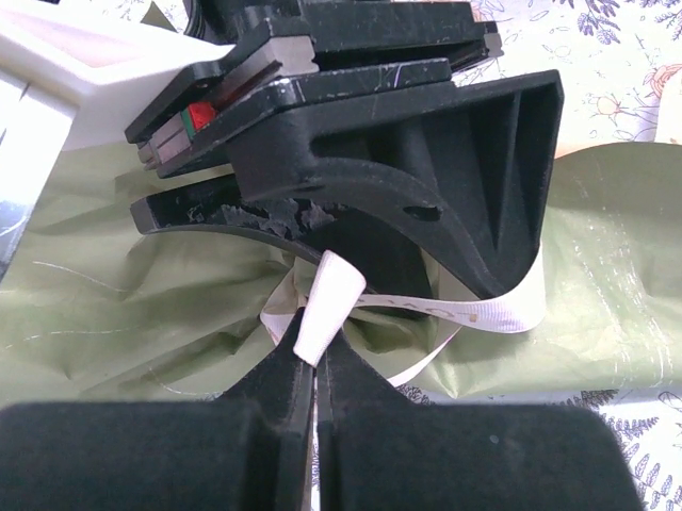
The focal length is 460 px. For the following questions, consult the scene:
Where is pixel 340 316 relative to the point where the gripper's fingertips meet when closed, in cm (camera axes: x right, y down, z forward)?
(0.7, -0.6, -4.3)

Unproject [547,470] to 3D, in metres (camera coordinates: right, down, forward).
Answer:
(0.014, 0.015, 0.031)

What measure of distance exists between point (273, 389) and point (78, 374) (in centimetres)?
13.9

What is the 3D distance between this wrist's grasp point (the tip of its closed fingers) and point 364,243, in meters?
0.039

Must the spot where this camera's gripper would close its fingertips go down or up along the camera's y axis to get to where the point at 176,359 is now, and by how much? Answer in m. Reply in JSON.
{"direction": "down", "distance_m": 0.028}

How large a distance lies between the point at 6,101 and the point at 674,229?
212 millimetres

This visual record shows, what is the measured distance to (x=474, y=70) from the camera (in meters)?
0.301

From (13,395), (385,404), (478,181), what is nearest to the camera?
(385,404)

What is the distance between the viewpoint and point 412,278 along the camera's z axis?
0.176 m

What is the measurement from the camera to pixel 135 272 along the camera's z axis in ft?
0.686

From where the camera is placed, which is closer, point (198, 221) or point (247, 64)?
point (247, 64)

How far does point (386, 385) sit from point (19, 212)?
2.77 inches

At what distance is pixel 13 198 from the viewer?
73 millimetres

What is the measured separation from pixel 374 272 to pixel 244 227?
5.3cm

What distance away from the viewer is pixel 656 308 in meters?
0.186

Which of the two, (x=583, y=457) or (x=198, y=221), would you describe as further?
(x=198, y=221)

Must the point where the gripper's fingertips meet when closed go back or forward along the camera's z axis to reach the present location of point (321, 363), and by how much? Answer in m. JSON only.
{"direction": "back", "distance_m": 0.050}

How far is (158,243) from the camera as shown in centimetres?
21.1

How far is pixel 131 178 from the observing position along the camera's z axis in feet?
0.582

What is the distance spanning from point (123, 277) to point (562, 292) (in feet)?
0.624

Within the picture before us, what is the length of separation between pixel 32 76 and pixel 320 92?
50 mm

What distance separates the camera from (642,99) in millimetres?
264

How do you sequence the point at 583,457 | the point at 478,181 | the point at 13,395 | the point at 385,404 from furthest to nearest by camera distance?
the point at 13,395 > the point at 478,181 > the point at 385,404 > the point at 583,457

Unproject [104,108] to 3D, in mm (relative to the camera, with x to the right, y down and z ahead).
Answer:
(-48, -30, 92)

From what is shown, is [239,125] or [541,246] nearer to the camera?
[239,125]

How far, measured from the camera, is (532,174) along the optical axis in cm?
14.3

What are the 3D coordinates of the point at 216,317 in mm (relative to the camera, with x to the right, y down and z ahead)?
(-57, 29, 208)
